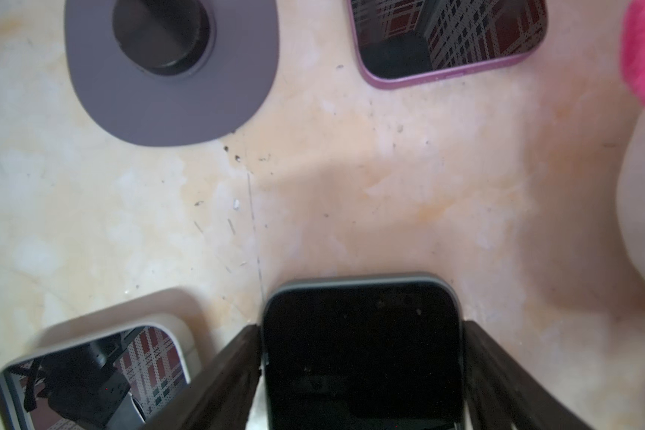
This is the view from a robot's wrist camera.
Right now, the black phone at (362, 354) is 0.004 metres from the gripper tips.
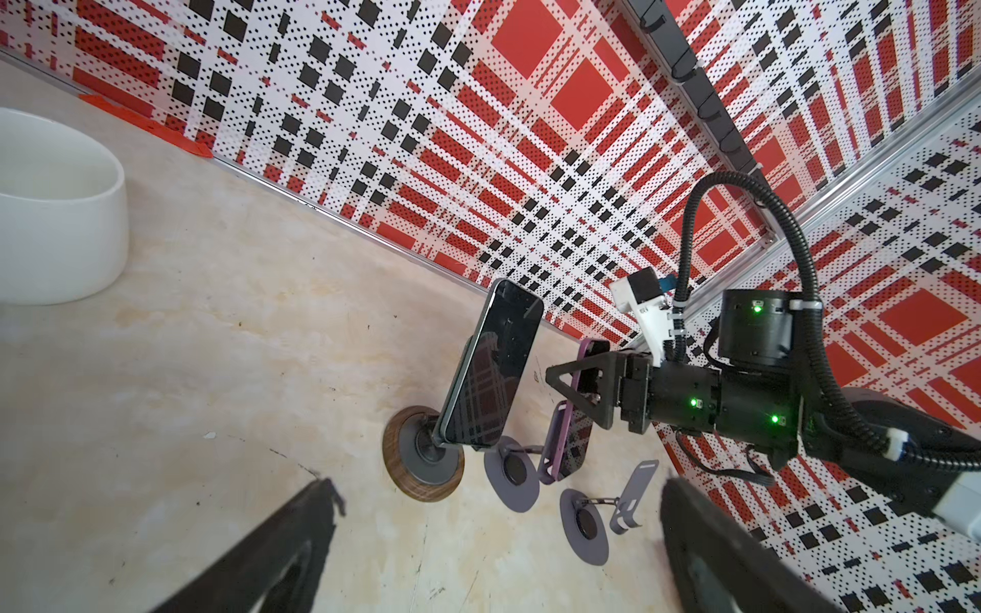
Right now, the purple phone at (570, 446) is 0.302 metres from the gripper tips.
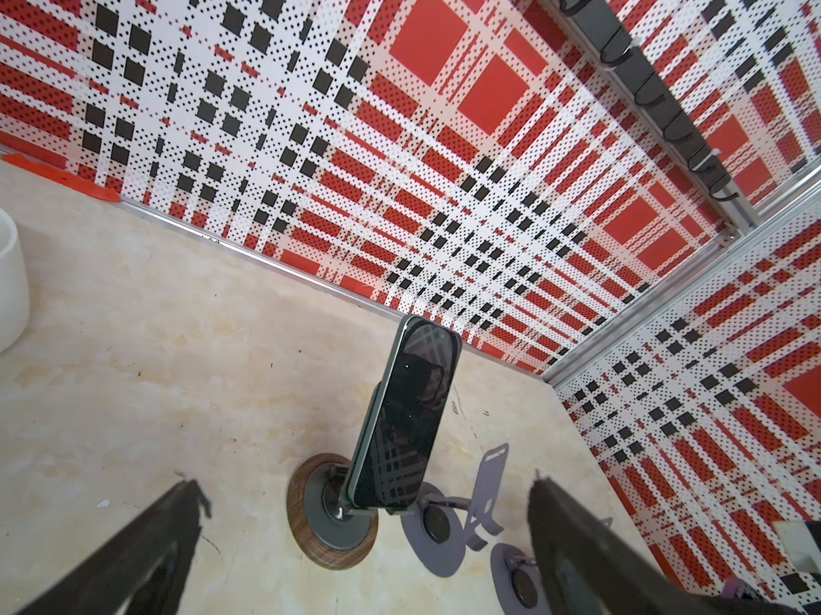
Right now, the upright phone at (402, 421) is 0.188 metres from the gripper tips.
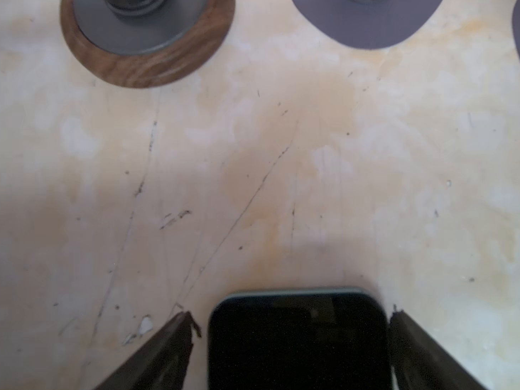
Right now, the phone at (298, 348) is 0.012 metres from the gripper tips.
